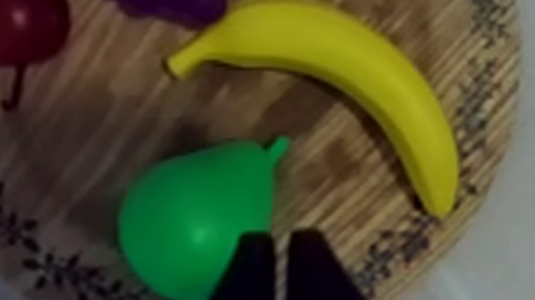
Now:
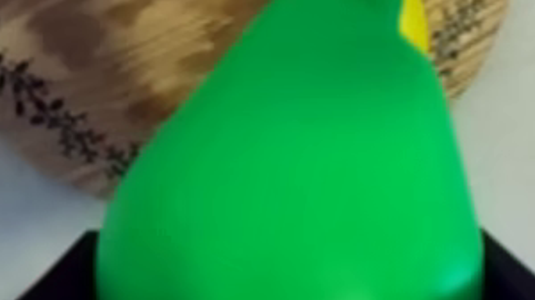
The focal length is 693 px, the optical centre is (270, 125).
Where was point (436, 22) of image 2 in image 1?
[454, 100]
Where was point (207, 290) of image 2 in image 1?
out of view
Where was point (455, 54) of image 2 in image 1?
[484, 123]
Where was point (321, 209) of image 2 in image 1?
out of view
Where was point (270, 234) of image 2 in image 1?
out of view
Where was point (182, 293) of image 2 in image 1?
out of view
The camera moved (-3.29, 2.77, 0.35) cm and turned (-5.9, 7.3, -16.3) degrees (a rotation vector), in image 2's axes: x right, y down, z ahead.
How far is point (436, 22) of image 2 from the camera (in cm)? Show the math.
In image 1: (454, 100)
Lens distortion: too large to triangulate
Estimated depth ≈ 38.1 cm
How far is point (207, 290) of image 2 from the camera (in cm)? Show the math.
In image 1: out of view, so can't triangulate
Estimated depth ≈ 9.7 cm
